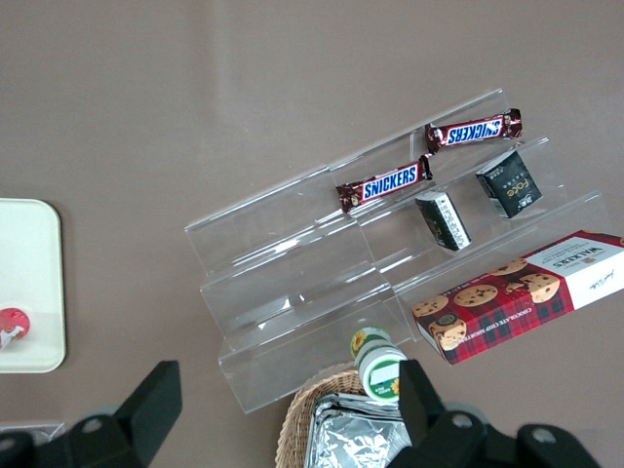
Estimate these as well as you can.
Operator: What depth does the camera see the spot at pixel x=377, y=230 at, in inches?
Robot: ~23.3 in
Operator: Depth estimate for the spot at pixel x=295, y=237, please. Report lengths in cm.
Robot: ~57.7 cm
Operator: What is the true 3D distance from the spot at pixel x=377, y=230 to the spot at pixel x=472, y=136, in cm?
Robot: ~18.8 cm
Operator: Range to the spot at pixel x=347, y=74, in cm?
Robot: ~56.1 cm
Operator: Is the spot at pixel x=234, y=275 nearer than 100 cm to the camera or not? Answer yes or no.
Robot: yes
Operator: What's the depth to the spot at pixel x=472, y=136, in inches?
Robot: ~21.4 in
